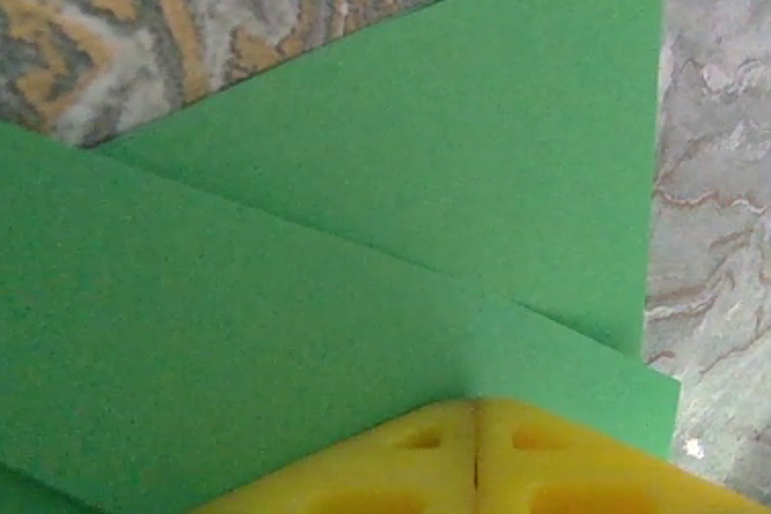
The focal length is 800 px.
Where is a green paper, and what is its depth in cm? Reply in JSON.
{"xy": [143, 341], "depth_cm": 5.7}
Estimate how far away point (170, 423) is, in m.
0.060
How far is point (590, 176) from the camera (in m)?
0.098
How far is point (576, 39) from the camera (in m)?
0.089
